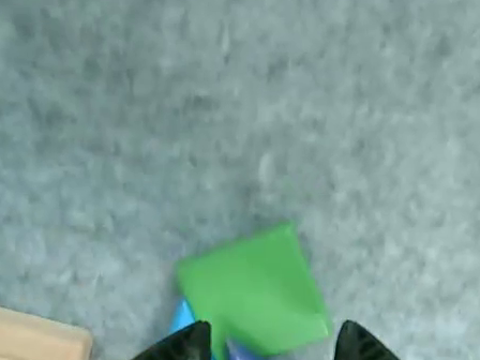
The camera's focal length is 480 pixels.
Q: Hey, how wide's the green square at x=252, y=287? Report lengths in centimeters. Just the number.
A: 3.3
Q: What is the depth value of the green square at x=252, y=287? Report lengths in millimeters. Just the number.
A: 132
